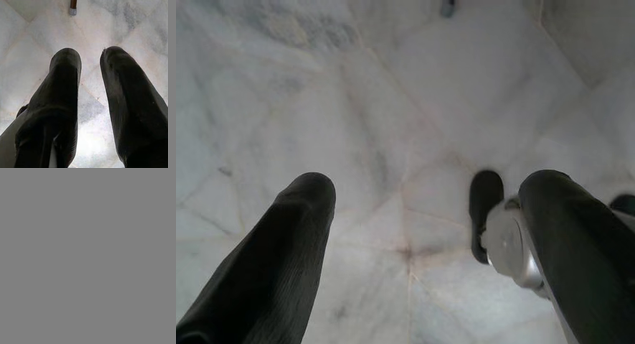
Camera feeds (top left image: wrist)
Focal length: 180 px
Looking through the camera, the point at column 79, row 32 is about 62.1 centimeters away.
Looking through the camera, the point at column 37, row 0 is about 59.3 centimeters away.
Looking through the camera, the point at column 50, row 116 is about 8.0 centimeters away.
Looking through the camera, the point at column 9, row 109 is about 63.2 centimeters away.
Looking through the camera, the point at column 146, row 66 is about 66.6 centimeters away.
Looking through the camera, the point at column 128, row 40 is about 64.5 centimeters away.
